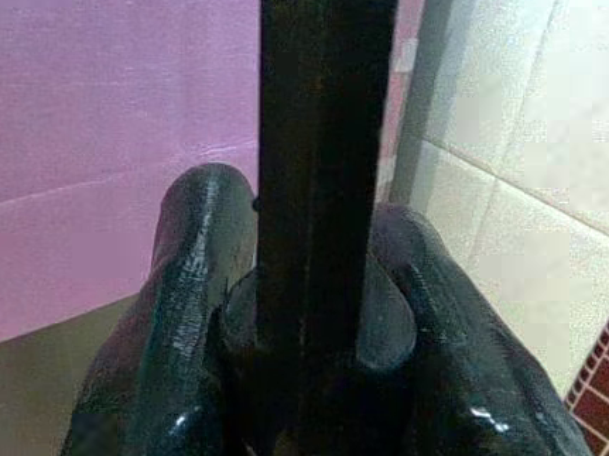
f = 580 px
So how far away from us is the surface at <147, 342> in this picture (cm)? 6.0
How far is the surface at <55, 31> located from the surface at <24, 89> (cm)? 4.3
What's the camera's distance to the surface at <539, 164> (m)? 0.638
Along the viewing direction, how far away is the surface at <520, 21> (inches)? 24.0
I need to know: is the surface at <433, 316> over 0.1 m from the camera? Nope.
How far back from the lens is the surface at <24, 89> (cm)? 36.1
